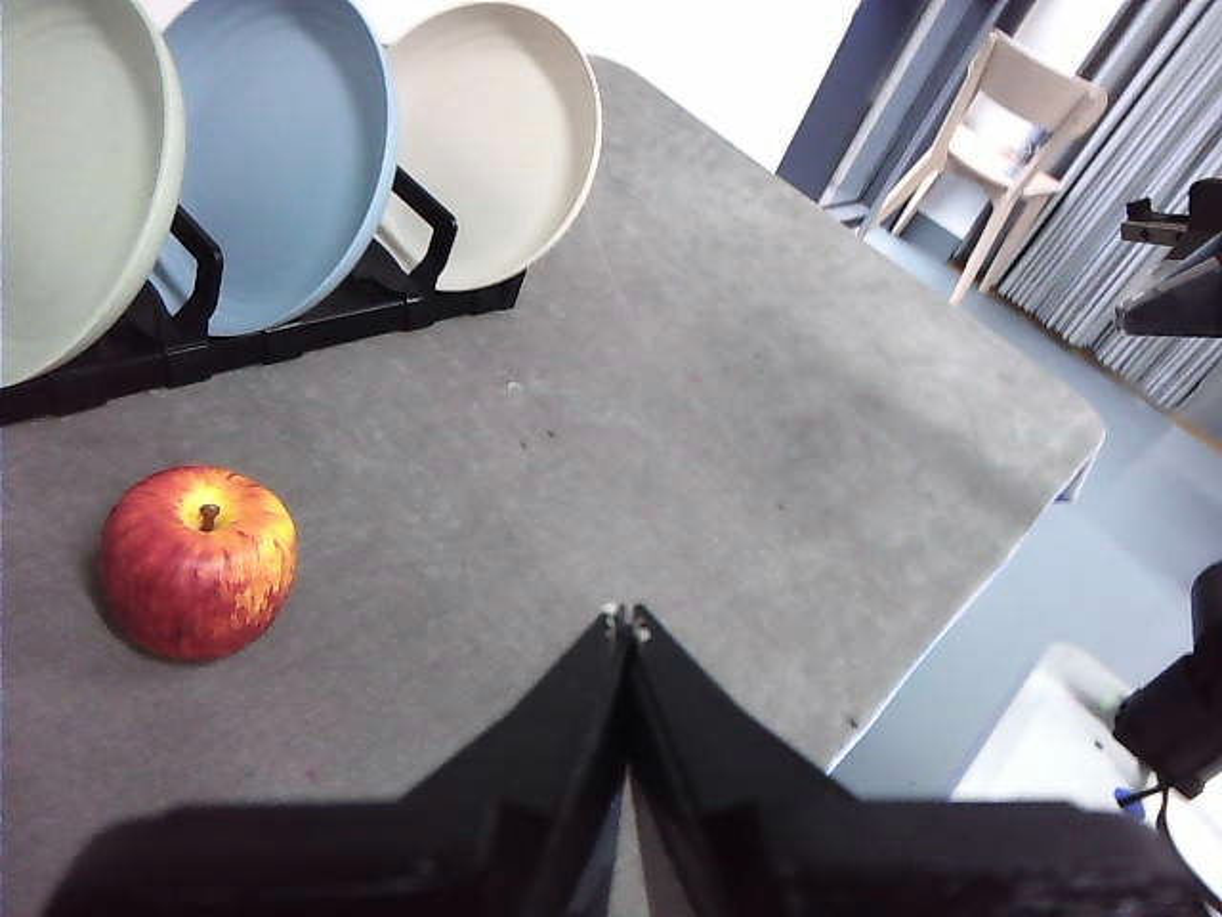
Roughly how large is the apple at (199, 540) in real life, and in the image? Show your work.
Actual size: about 7.9 cm
Edge pixels: (190, 661), (205, 466)
Size in the image = sqrt((205 - 190)^2 + (661 - 466)^2) = 196 px
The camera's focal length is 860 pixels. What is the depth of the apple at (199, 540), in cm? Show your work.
Depth = focal length * actual size / size in the image = 860 * 7.9 / 196 = 34.7 cm
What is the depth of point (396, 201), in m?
0.613
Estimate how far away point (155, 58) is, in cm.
37.7
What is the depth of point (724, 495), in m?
0.581
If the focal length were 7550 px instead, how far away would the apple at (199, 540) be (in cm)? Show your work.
Depth = focal length * actual size / size in the image = 7550 * 7.9 / 196 = 304.3 cm
